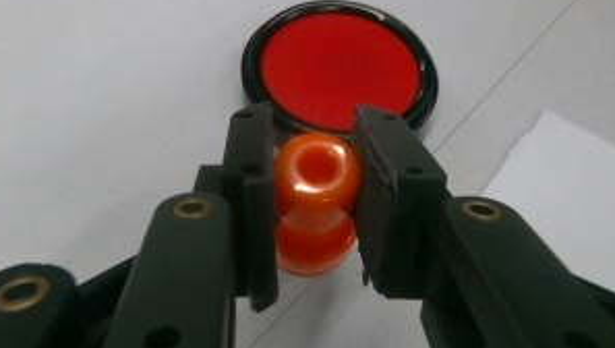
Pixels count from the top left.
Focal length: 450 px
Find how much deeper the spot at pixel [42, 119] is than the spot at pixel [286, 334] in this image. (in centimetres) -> 3
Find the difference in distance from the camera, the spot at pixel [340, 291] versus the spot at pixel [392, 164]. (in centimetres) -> 4
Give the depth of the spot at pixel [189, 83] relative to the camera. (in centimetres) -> 16
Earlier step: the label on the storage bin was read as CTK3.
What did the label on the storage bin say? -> The storage bin label said CTK3.
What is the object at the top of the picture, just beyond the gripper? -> It is a round red pad with a black rim, which looks like an ink pad.
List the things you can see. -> Gripper jaws, orange stamp-like object, round red pad, white paper, pale surface
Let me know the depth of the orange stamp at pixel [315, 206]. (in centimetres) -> 10
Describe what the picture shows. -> A dark gripper has its jaws around a shiny orange object, with a black-rimmed red pad behind it and white paper to the right on a pale surface.
